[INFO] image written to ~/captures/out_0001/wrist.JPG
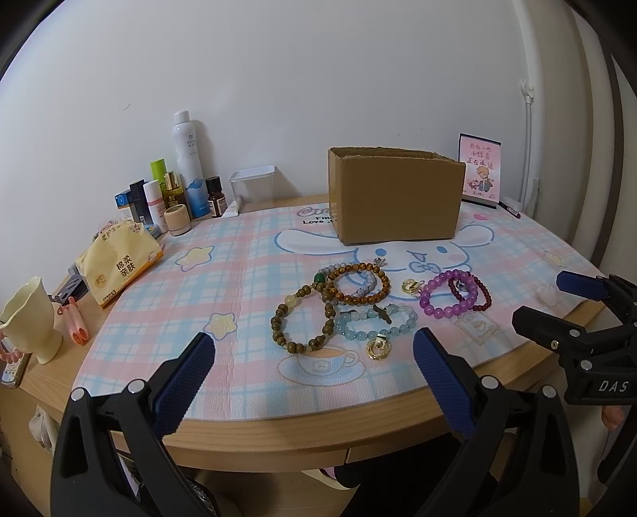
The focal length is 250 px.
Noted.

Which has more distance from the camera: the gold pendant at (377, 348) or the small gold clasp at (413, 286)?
The small gold clasp is the farther one.
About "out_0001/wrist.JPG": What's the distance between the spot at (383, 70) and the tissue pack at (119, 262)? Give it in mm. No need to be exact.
Estimated: 630 mm.
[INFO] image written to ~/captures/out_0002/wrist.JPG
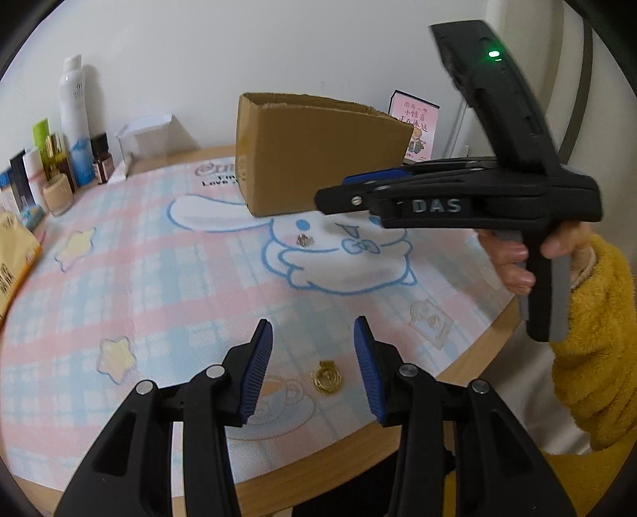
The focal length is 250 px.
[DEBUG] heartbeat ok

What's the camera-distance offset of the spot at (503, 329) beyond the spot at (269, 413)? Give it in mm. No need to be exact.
Estimated 75 mm.
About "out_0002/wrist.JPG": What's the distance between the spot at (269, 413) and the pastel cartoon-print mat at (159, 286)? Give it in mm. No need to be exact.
~126 mm
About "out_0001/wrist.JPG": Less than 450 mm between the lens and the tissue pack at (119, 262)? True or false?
true
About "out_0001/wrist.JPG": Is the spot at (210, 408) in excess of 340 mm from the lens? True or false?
false
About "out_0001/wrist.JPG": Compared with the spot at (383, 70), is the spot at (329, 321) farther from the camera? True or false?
false
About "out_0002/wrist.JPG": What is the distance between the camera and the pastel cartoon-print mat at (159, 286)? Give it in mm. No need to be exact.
Depth: 165 mm.
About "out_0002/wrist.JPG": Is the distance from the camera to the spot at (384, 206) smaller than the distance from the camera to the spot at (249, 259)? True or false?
true
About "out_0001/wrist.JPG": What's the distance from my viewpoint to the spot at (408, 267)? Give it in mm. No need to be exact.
The camera is 274 mm from the spot at (408, 267).
